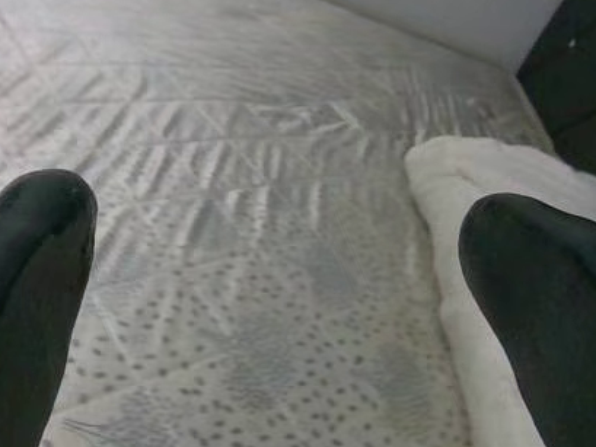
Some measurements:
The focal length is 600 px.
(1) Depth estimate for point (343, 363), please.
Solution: 59.0cm or so.
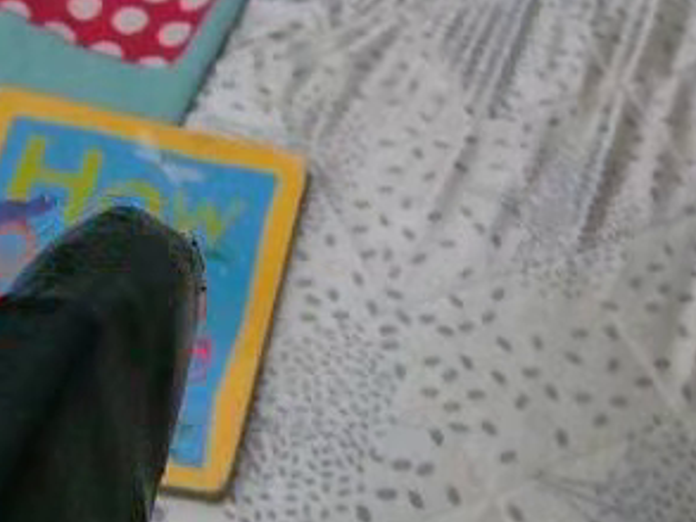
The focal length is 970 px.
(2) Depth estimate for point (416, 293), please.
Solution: 48.1cm or so.
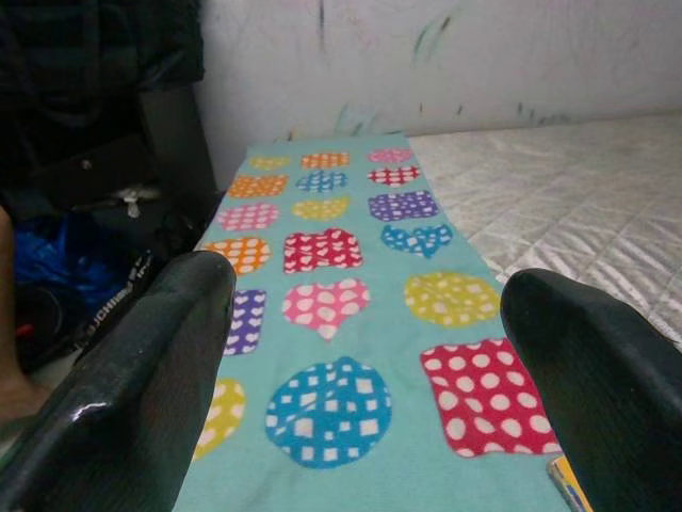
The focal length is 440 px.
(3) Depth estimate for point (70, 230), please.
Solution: 115.1cm or so.
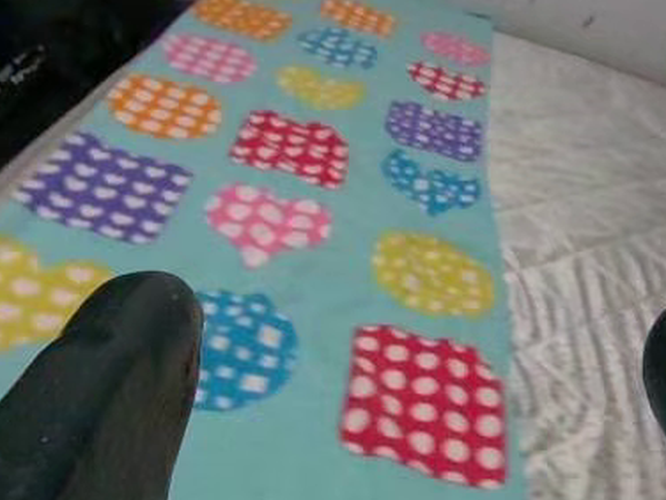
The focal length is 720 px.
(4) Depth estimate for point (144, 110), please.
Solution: 83.3cm or so.
